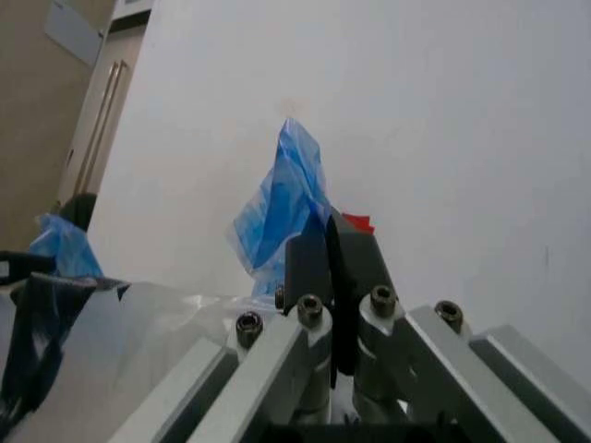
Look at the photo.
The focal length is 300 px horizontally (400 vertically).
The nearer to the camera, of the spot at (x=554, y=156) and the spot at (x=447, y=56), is the spot at (x=554, y=156).
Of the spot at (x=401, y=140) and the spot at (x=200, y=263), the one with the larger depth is the spot at (x=200, y=263).
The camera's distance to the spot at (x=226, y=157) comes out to 684 millimeters.
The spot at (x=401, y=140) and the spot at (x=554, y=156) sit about 207 millimeters from each other.
